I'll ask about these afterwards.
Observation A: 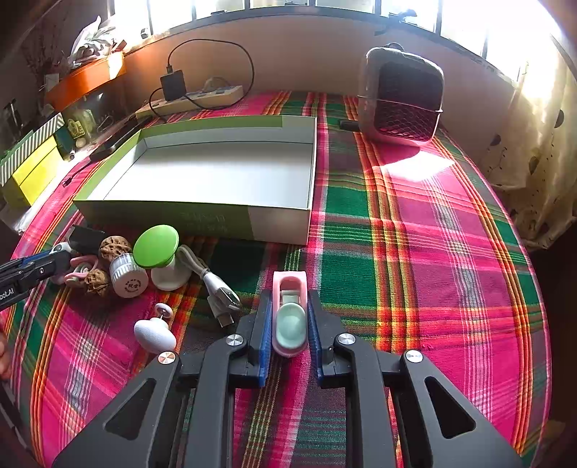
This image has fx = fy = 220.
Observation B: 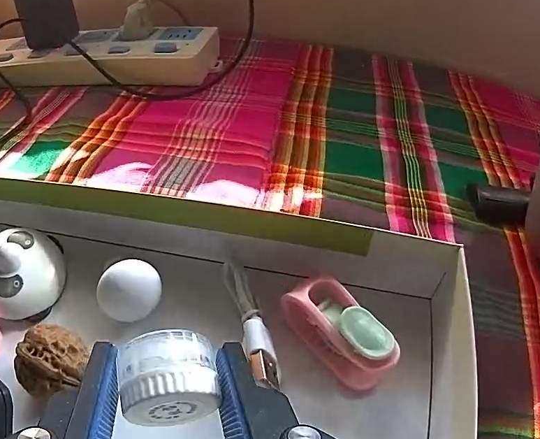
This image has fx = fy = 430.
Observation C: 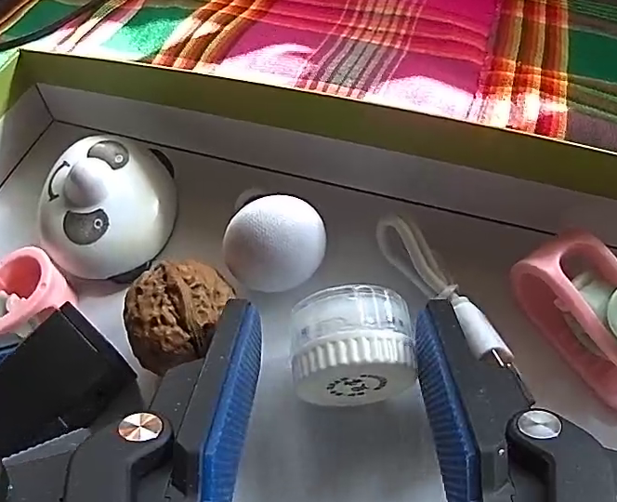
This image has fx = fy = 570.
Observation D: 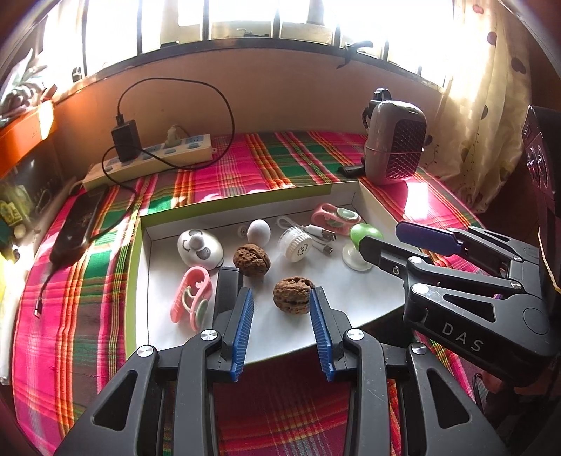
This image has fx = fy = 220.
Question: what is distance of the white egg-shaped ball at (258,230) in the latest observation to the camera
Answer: The camera is 188 millimetres from the white egg-shaped ball at (258,230) in the latest observation.

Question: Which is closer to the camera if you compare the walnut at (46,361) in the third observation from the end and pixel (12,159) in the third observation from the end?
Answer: The walnut at (46,361) in the third observation from the end, I think.

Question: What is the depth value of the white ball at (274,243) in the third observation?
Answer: It's about 135 millimetres away.

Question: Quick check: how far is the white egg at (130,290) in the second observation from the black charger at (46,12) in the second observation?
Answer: Approximately 297 millimetres.

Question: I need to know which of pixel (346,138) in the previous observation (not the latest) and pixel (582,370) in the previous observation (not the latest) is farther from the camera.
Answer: Pixel (346,138) in the previous observation (not the latest) is farther.

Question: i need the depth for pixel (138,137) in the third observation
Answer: 185 millimetres.

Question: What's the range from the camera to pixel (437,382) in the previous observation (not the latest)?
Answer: Maybe 99 millimetres.

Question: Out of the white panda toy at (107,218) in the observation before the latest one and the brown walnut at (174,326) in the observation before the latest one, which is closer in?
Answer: That would be the brown walnut.

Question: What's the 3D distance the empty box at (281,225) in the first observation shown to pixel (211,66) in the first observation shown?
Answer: Roughly 511 millimetres.

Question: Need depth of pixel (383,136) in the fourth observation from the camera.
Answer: I'd say 244 millimetres.

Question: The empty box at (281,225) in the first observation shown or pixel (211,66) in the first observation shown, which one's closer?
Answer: The empty box at (281,225) in the first observation shown is closer to the camera.

